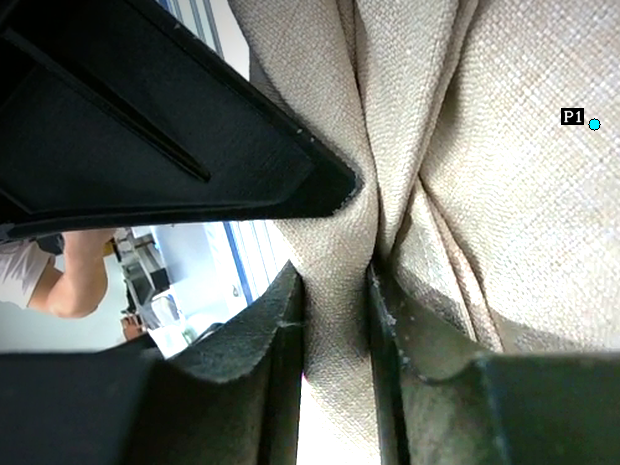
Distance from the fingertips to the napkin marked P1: 0.090 m.
